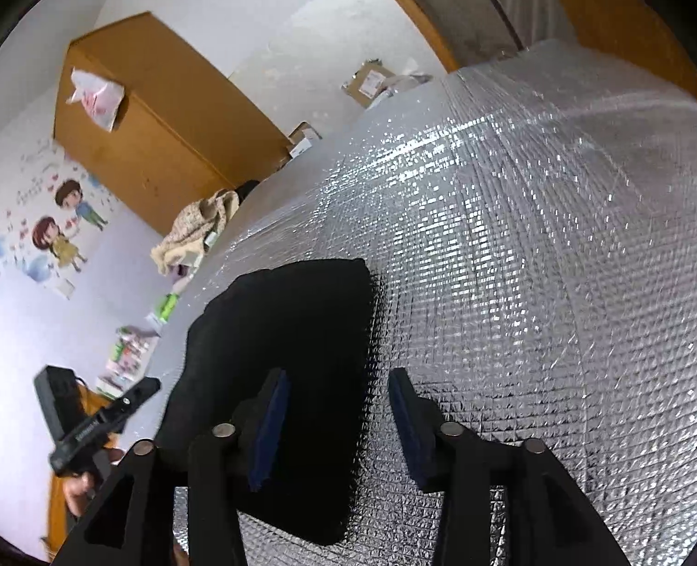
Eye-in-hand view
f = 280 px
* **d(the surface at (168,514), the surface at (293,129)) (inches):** 66.6
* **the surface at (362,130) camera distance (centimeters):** 43.6
